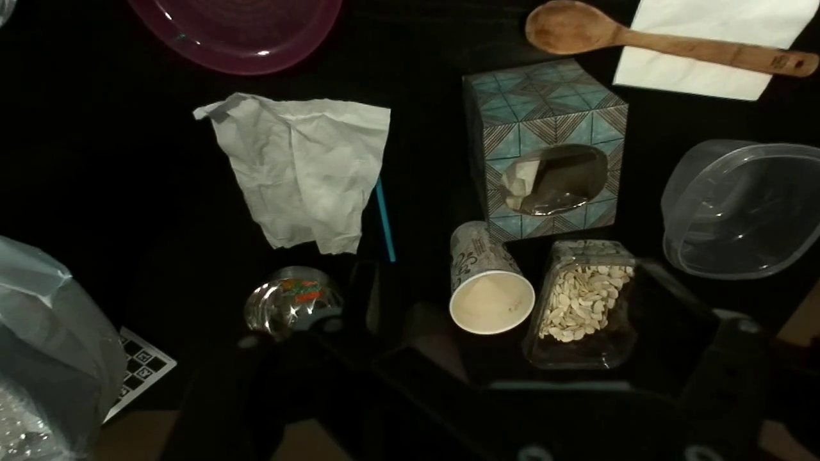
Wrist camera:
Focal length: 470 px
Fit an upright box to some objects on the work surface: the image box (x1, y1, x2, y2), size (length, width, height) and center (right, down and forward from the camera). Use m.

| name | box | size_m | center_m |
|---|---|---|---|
| blue patterned tissue box | [463, 60, 628, 241] | [0.116, 0.115, 0.131] | [0.111, -0.082, 0.433] |

